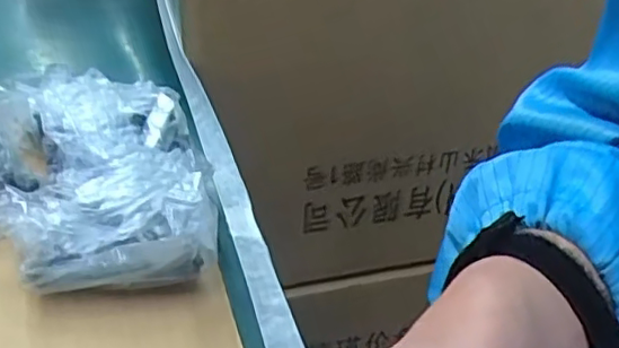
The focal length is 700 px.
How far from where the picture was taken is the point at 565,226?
0.245 m

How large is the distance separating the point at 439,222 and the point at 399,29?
17.1 centimetres

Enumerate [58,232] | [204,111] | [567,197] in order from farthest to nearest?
[204,111], [58,232], [567,197]

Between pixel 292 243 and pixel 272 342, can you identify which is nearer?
pixel 272 342

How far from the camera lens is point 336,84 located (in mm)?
520

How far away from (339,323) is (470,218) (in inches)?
14.06

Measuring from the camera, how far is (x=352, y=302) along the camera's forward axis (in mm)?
594

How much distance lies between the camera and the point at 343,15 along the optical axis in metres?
0.457

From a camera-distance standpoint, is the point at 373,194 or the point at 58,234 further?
the point at 373,194

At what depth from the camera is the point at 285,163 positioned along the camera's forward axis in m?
0.558

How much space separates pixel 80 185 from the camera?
30.7cm

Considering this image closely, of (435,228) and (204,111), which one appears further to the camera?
(435,228)

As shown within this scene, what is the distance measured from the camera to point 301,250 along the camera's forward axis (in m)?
0.550

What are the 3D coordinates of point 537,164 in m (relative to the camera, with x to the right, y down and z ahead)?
(0.087, -0.004, 0.266)

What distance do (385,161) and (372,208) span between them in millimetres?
43

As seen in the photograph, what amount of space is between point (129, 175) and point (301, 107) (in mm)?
234

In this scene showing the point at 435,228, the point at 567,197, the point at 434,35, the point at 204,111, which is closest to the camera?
the point at 567,197

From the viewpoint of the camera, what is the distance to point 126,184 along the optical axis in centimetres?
30.6

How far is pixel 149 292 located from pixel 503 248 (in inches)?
5.99

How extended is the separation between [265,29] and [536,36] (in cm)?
21.4

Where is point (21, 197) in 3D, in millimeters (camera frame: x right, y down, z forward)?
(-119, 10, 289)

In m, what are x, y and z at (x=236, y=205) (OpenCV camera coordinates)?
(-0.038, 0.016, 0.359)

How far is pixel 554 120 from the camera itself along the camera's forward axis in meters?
0.320
